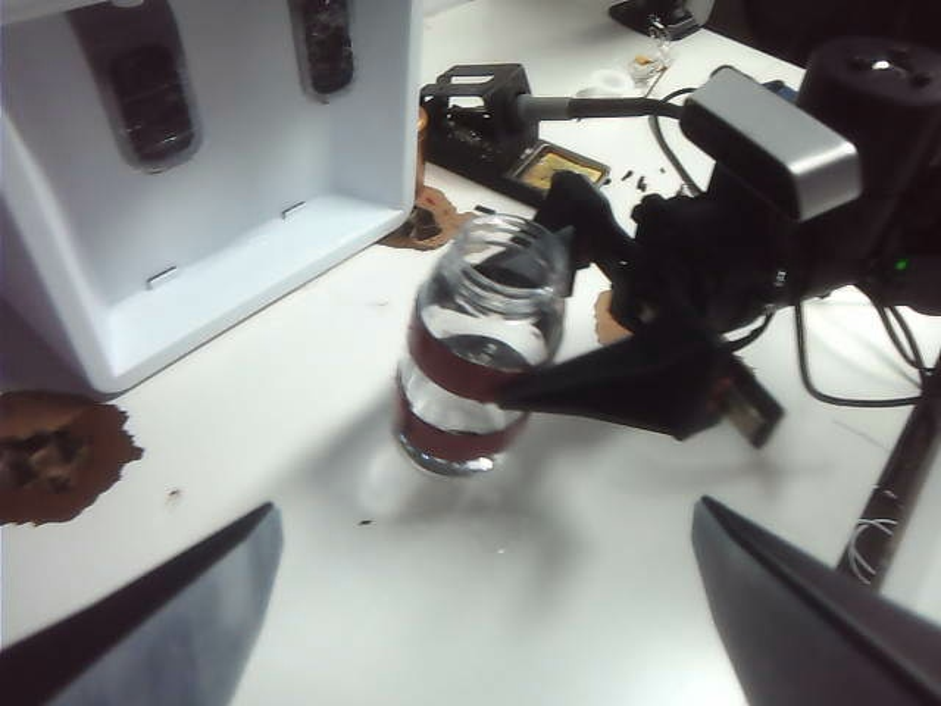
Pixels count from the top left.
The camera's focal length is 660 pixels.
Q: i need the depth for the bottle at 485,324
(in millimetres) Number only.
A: 232
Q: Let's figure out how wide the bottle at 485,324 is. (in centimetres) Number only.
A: 4.9
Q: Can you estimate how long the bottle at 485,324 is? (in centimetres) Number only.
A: 11.2
